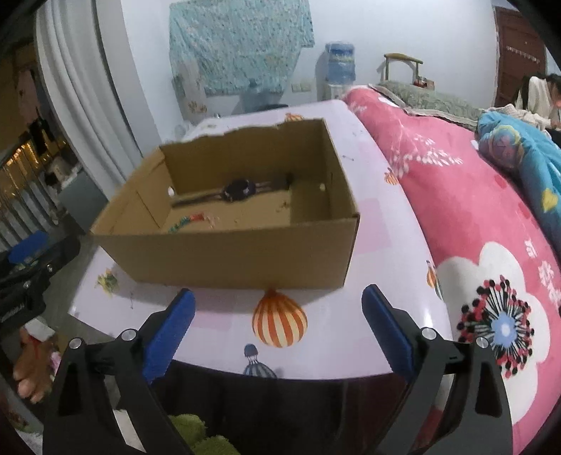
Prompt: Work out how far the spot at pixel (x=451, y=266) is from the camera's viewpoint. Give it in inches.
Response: 8.1

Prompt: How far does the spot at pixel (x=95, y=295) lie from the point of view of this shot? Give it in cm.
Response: 26.6

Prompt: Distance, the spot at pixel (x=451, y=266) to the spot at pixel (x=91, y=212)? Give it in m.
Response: 1.828

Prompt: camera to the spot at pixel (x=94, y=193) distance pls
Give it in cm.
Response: 111.3

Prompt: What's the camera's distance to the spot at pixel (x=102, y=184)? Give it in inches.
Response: 44.6

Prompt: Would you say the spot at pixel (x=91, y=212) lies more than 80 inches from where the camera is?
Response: No

